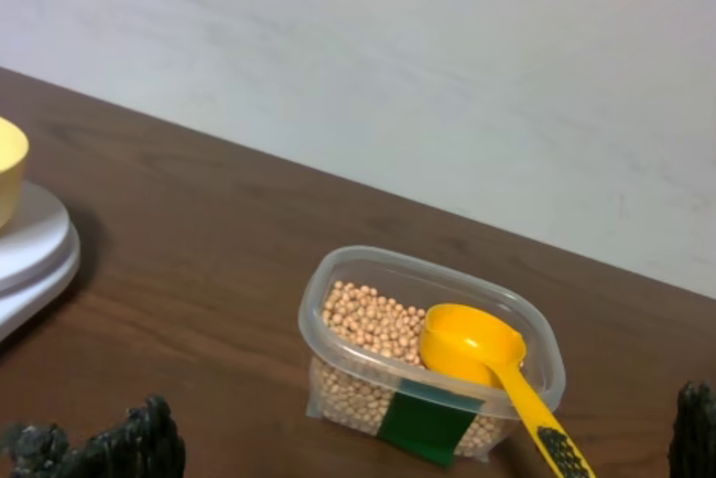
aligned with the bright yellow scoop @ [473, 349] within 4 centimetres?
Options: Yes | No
No

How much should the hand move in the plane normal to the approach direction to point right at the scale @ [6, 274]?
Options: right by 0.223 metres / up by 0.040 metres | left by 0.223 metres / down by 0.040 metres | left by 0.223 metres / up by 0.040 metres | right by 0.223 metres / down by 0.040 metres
left by 0.223 metres / down by 0.040 metres

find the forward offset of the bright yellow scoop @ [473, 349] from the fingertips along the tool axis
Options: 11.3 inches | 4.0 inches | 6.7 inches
6.7 inches

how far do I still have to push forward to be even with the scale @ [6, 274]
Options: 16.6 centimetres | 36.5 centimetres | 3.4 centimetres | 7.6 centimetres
16.6 centimetres

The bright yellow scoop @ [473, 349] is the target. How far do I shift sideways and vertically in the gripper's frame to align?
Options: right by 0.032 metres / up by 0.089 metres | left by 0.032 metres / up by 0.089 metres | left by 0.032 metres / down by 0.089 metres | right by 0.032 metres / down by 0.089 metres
right by 0.032 metres / down by 0.089 metres

